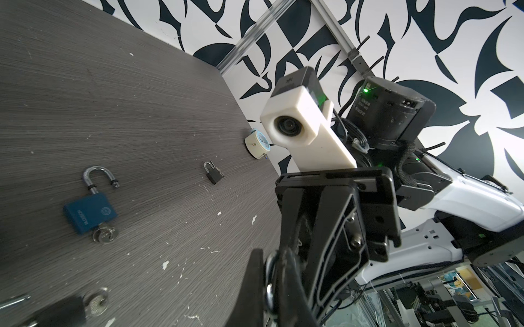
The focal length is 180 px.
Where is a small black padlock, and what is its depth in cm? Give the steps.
Location: (213, 175)
Edge pixels: (204, 163), (219, 180)
Size in pixels = sqrt((219 - 204)^2 + (180 - 163)^2) = 23 px
Real size: about 5.1 cm
Depth = focal length * real size / size in pixels = 180 * 5.1 / 23 = 39.9 cm
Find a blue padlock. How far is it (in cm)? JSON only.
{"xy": [89, 210], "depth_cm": 21.2}
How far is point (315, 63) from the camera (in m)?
0.702
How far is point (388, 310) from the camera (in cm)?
97.0
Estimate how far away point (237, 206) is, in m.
0.442
